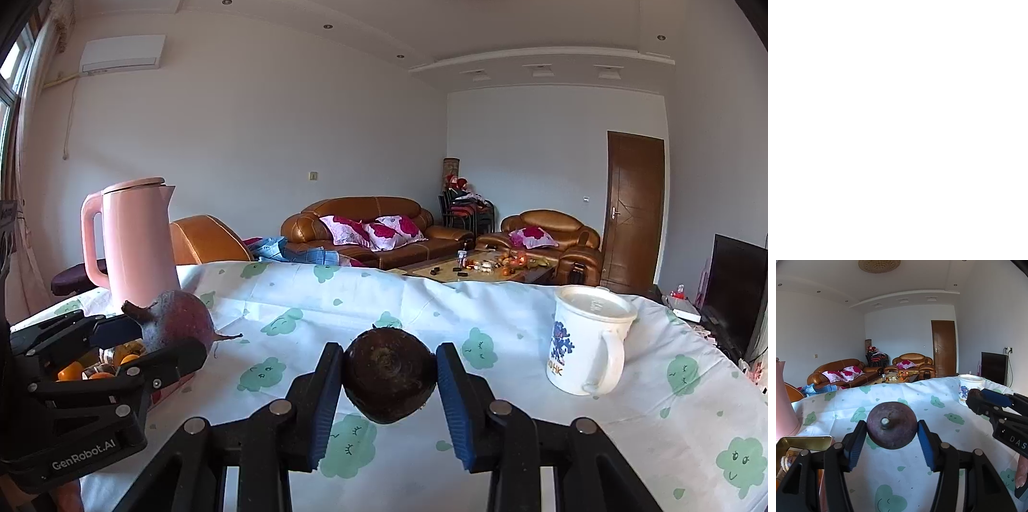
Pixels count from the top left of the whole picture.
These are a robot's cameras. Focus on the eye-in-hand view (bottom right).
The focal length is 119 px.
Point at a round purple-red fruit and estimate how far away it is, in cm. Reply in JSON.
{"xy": [891, 424], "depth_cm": 9.7}
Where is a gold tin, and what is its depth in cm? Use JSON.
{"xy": [798, 439], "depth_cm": 18.4}
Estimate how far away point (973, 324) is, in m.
2.081
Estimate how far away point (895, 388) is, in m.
0.425
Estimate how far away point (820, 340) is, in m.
2.420
